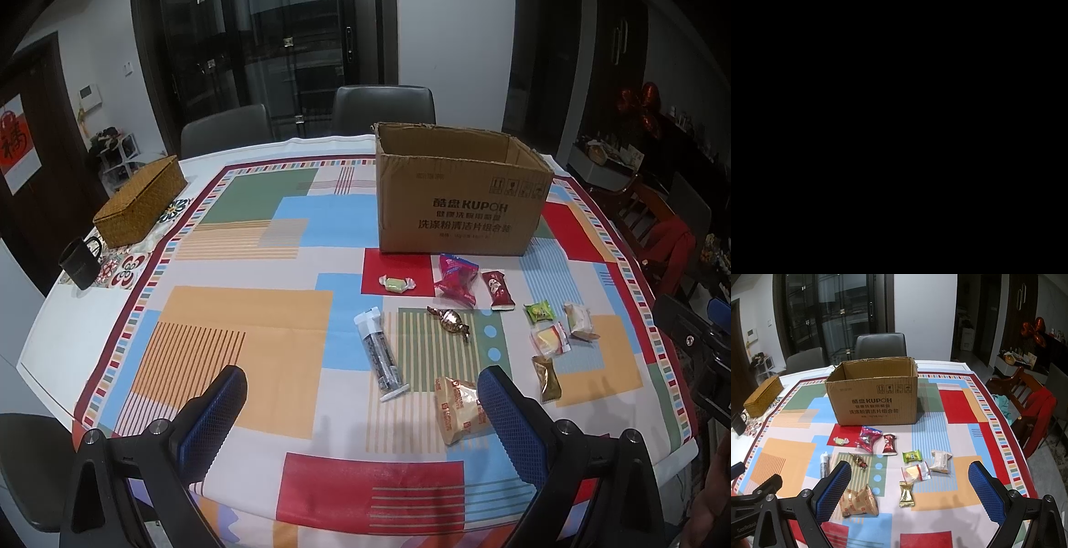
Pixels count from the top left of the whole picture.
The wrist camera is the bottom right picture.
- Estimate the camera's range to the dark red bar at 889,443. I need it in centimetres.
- 35.2 cm
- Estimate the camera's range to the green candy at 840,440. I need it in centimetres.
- 37.4 cm
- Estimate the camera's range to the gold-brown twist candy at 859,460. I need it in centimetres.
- 32.2 cm
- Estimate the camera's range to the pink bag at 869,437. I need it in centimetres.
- 36.0 cm
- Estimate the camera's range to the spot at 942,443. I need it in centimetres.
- 36.4 cm
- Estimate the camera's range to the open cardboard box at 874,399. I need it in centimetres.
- 35.9 cm
